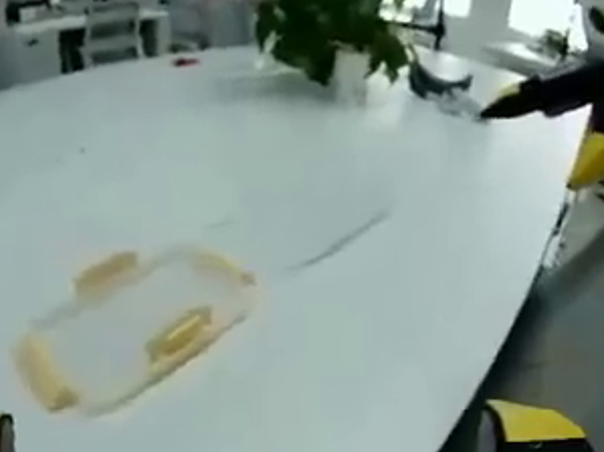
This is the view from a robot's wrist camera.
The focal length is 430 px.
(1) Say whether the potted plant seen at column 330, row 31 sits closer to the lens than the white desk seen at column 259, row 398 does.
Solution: nope
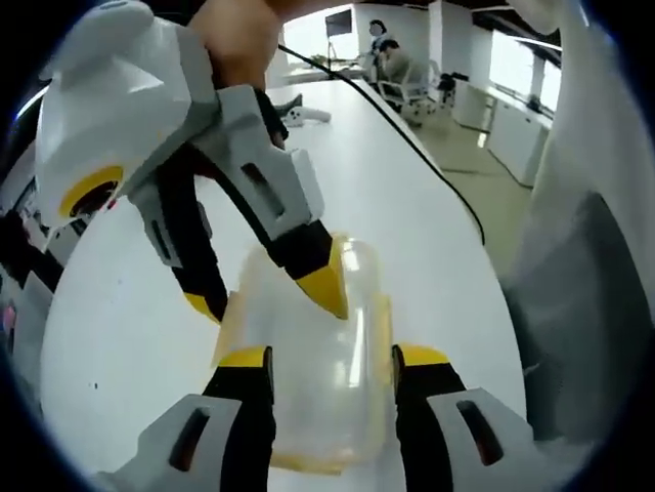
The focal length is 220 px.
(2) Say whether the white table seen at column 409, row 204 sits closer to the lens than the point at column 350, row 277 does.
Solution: nope
